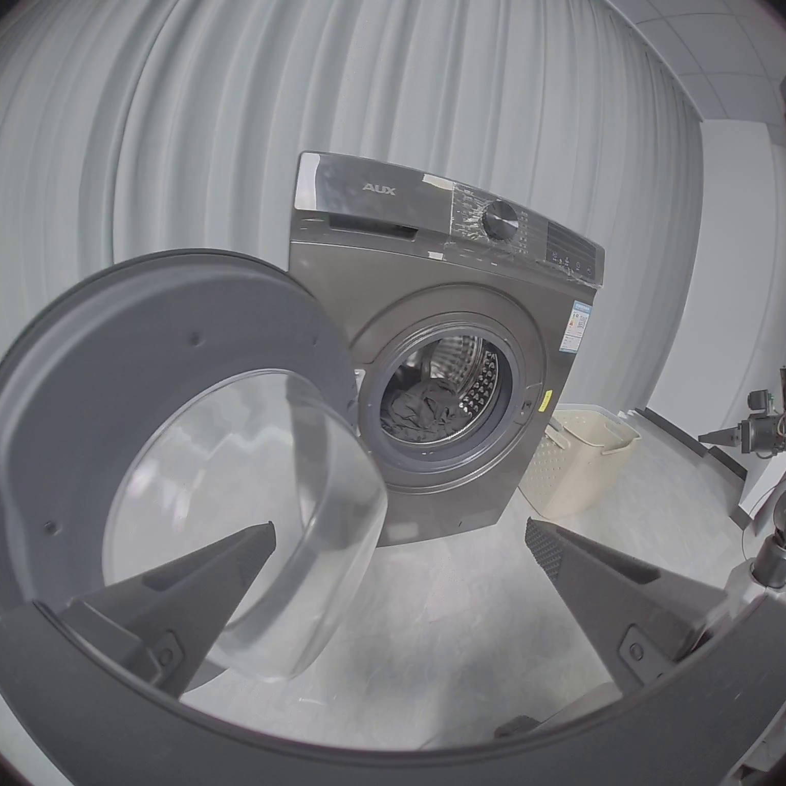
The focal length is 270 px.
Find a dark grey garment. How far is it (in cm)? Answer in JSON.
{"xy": [423, 413], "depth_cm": 65.7}
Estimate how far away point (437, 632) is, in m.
0.485
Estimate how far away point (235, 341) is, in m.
0.159
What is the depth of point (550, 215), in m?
0.884
